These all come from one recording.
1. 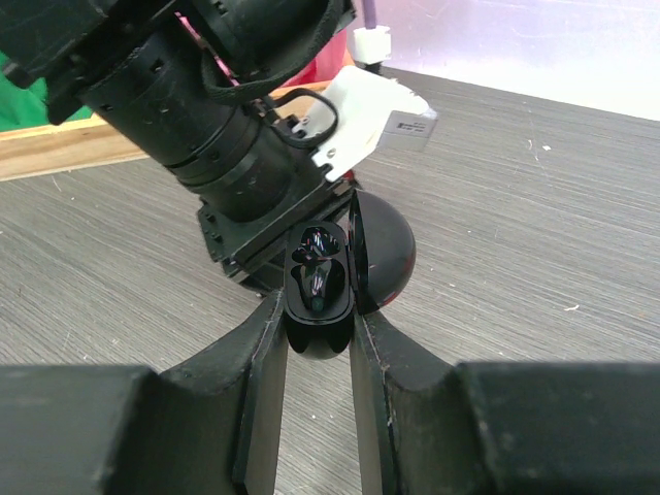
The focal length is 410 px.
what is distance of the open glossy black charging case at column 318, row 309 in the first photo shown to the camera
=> approximately 111 millimetres
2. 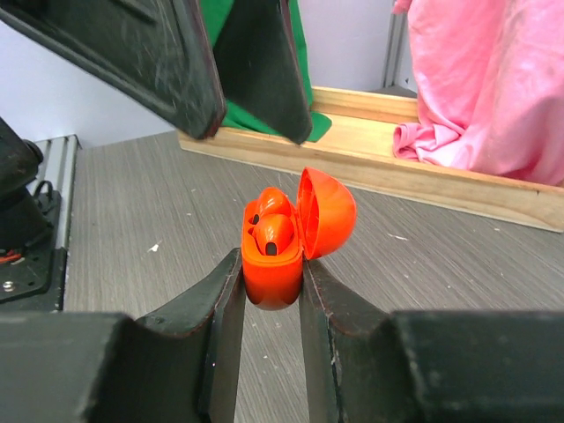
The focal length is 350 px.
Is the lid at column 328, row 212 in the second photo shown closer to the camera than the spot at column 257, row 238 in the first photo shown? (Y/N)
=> Y
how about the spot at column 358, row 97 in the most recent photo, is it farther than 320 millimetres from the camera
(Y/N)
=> Y
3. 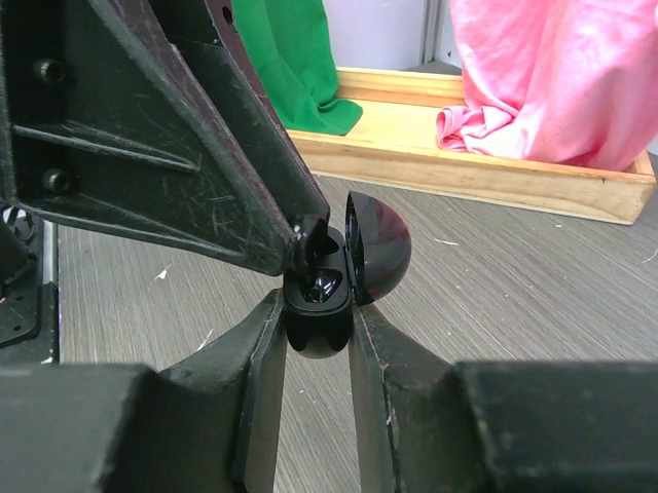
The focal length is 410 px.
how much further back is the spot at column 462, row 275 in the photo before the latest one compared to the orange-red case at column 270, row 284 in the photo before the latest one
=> approximately 254 millimetres
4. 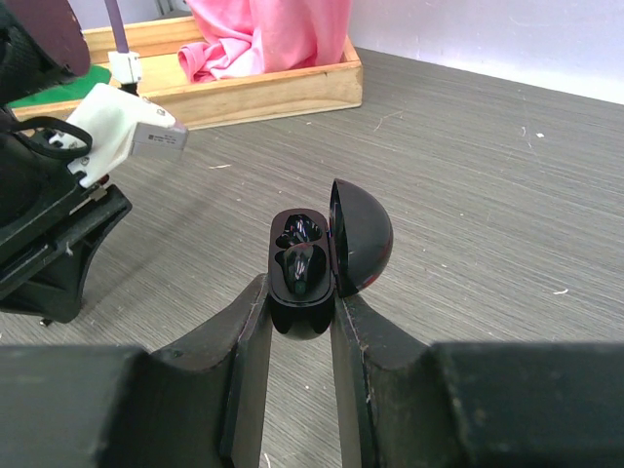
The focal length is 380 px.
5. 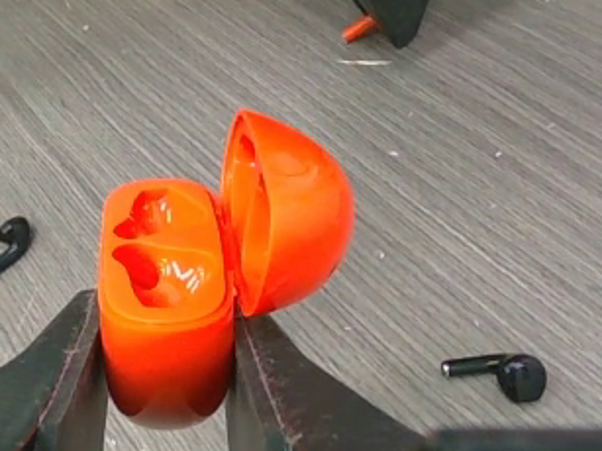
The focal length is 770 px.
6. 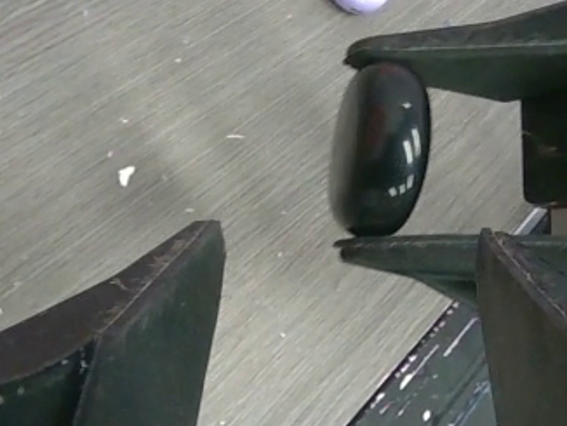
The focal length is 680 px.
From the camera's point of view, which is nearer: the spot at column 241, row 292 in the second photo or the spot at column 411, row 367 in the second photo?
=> the spot at column 411, row 367 in the second photo
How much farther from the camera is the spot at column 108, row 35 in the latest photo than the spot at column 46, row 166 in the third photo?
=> 229 millimetres
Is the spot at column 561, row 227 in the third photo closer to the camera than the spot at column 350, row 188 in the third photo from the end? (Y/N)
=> N
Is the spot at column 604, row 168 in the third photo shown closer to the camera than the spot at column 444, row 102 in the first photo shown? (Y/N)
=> Y
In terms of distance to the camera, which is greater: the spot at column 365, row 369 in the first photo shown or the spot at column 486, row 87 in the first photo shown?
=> the spot at column 486, row 87 in the first photo shown
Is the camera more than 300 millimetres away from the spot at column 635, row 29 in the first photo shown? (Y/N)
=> Y
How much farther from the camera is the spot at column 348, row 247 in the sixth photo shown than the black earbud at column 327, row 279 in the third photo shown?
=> 59 millimetres
